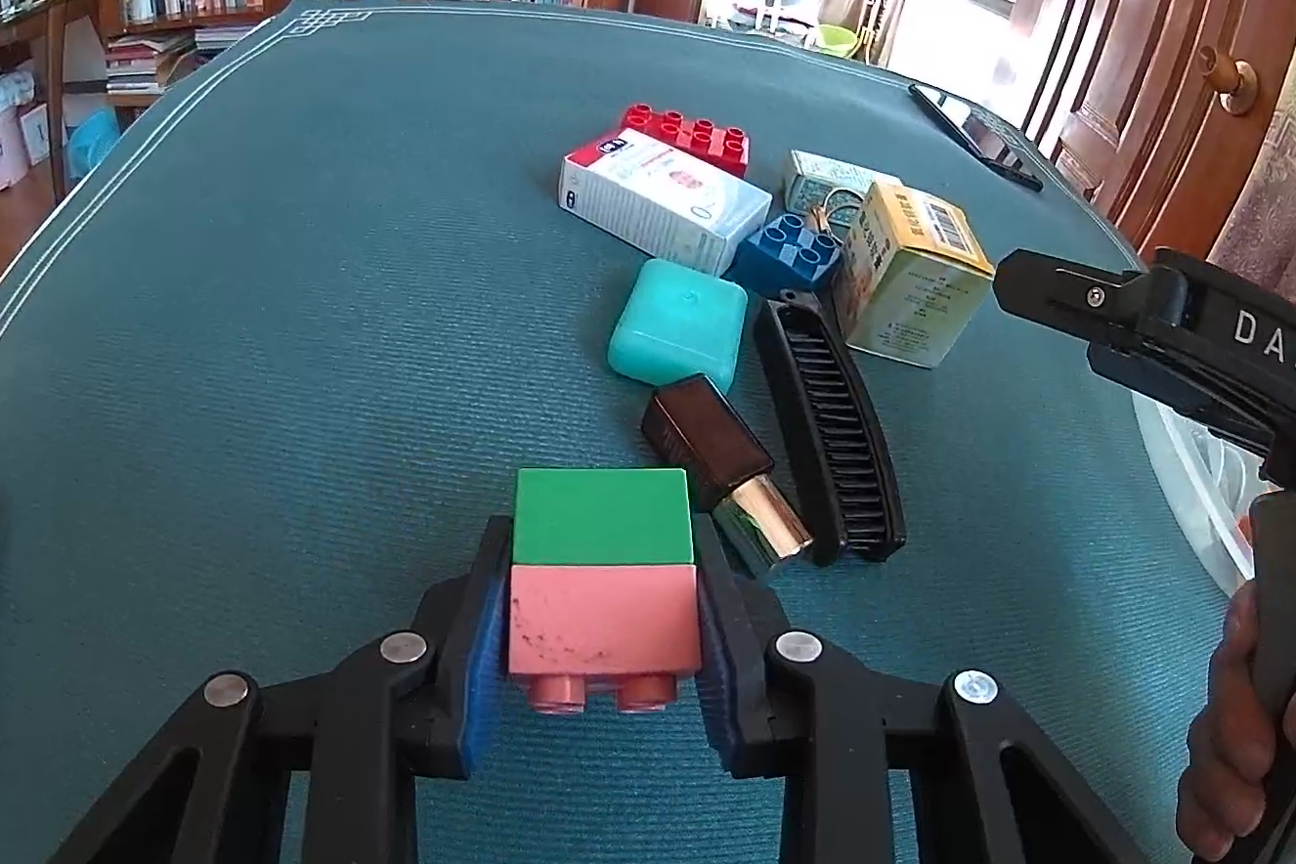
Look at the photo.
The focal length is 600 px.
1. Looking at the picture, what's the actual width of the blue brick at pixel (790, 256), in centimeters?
3.5cm.
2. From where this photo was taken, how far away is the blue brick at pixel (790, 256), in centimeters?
21.7cm.
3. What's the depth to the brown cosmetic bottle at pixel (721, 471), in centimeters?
14.9cm.
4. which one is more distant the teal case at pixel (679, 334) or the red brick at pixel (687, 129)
The red brick.
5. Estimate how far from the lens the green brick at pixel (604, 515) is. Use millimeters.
103mm.
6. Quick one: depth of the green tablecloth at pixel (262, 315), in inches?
7.3in.
